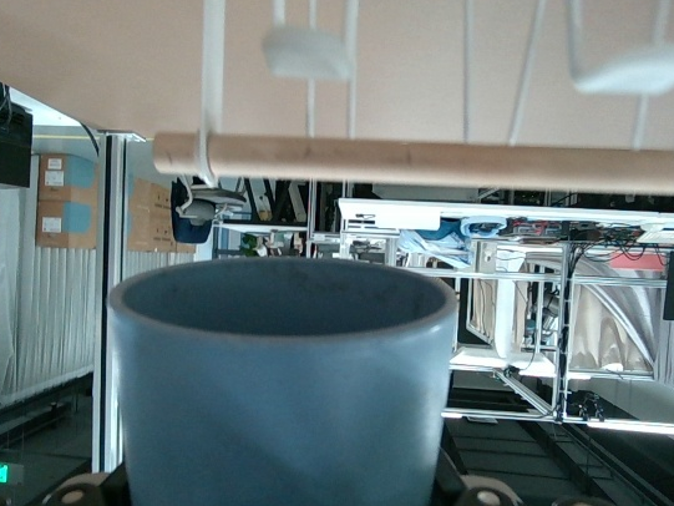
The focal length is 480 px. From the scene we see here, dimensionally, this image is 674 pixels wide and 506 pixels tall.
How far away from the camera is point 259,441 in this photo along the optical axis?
95 mm

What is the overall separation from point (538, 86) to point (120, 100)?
21.07 inches

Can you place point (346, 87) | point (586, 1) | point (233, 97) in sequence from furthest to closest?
point (233, 97) → point (346, 87) → point (586, 1)

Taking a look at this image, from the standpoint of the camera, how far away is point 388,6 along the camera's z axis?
397mm

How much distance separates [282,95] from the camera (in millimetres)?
617

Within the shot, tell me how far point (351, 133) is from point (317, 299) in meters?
0.62

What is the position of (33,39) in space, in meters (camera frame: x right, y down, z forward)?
(-0.303, -0.213, 0.479)

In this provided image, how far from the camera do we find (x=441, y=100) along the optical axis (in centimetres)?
61.7

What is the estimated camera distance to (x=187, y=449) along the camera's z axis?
0.10 metres

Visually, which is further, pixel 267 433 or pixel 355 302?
pixel 355 302

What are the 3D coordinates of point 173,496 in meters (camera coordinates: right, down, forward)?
(-0.036, 0.054, 0.103)

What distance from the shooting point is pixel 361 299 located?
155 mm

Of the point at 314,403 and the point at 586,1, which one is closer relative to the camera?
the point at 314,403

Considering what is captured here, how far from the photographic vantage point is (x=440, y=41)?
45.8cm

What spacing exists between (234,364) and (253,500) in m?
0.03

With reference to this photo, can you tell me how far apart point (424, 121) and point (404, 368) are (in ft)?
2.12

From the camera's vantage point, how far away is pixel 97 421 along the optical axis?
33.04 inches

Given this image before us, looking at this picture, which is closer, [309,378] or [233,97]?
[309,378]

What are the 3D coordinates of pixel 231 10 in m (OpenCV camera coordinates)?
(-0.089, -0.204, 0.411)

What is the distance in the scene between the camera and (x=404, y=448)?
0.11 m

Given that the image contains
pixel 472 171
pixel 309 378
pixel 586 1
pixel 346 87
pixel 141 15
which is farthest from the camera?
pixel 346 87

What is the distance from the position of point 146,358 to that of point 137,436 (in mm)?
22

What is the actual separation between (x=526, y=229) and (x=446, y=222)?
38.0cm
